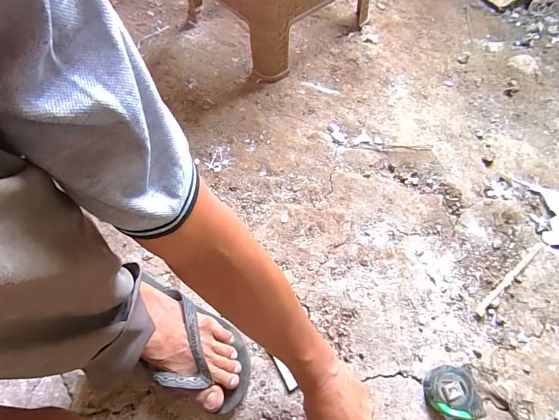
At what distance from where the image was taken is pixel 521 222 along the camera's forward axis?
619mm

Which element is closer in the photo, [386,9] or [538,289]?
[538,289]

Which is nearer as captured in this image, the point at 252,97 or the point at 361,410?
the point at 361,410

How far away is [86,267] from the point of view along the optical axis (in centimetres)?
20.2

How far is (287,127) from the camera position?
27.33 inches

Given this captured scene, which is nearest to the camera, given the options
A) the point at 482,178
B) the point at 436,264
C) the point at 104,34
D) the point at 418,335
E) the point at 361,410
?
the point at 104,34

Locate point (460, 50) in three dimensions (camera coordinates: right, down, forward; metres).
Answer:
(0.485, -0.427, 0.842)

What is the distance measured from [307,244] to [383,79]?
474 millimetres

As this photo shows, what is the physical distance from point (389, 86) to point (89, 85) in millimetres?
753

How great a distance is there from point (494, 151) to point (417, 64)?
29.5 cm

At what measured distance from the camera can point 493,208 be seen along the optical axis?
62.6 cm

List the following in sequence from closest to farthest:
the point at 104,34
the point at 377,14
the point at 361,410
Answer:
the point at 104,34
the point at 361,410
the point at 377,14

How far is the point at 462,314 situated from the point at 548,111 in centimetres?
58.0

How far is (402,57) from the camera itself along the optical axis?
31.67 inches

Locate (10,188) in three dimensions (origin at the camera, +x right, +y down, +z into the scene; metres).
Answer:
(-0.116, -0.009, 0.141)

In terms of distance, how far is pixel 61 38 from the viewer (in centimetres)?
14.1

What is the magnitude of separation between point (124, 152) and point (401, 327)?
51.7cm

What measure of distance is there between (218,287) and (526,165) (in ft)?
2.35

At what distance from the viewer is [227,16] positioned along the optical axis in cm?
87.3

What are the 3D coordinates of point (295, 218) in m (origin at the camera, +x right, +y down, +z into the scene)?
(0.032, 0.017, 0.605)

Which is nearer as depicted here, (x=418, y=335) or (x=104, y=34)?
(x=104, y=34)

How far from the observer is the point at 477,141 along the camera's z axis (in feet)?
2.31

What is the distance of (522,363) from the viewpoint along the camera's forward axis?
0.51m
